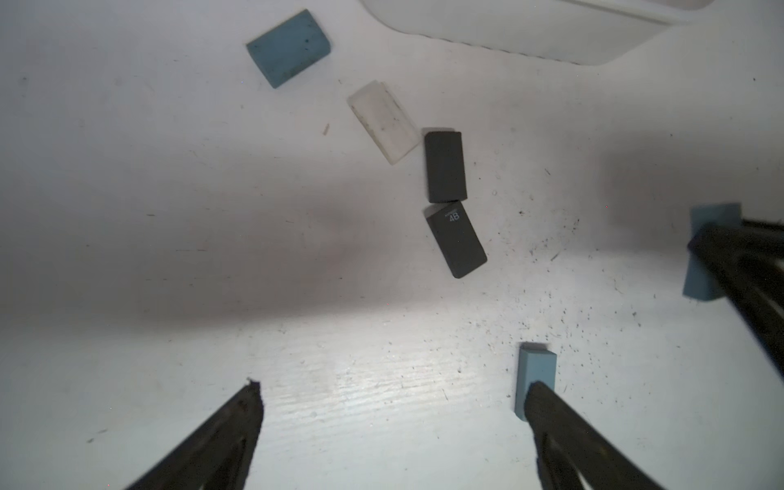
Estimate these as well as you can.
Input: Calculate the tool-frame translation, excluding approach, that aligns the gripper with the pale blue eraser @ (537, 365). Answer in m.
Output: Move the gripper 0.103 meters right and 0.072 meters down.
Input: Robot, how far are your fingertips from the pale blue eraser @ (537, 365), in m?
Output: It's 0.145 meters.
